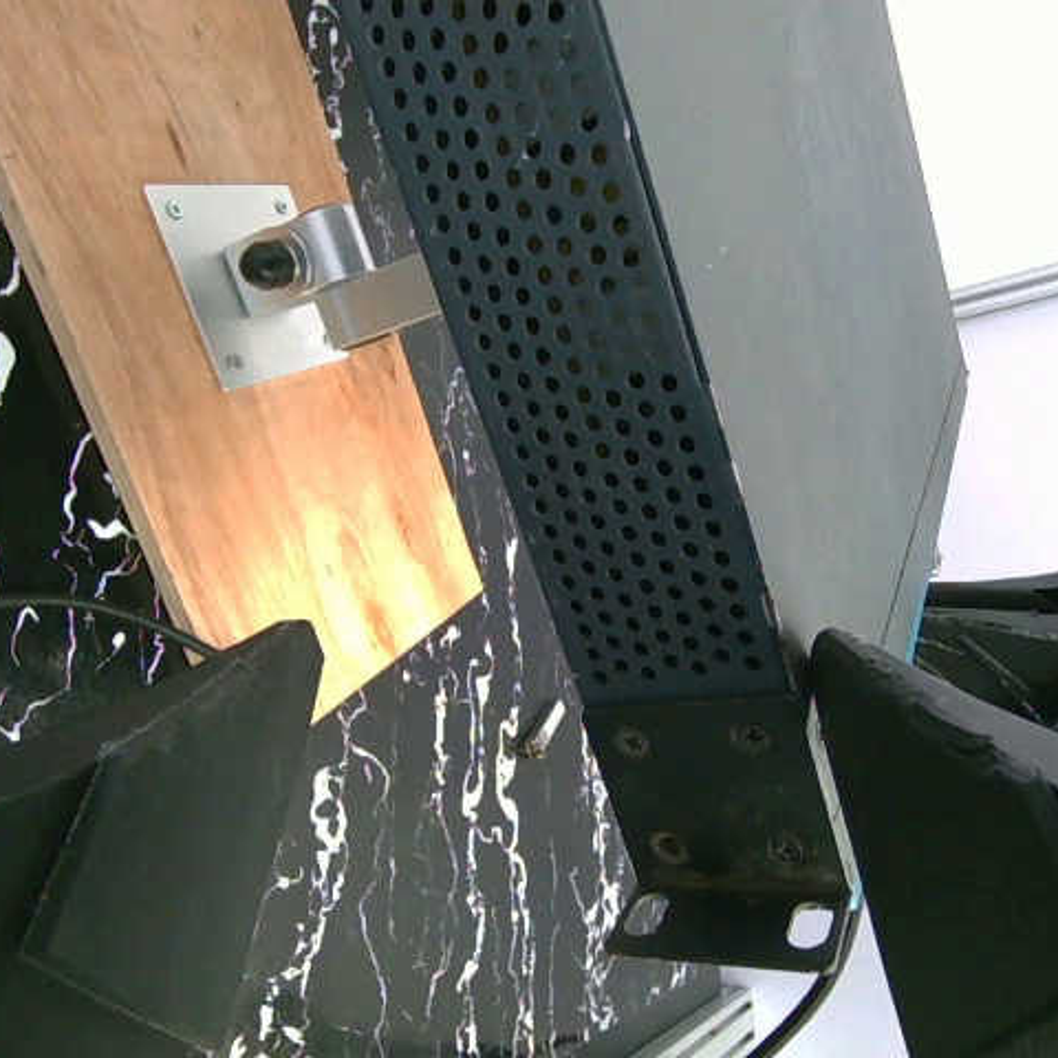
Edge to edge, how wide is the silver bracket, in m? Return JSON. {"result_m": 0.089}
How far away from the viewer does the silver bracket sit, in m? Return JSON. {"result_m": 0.427}
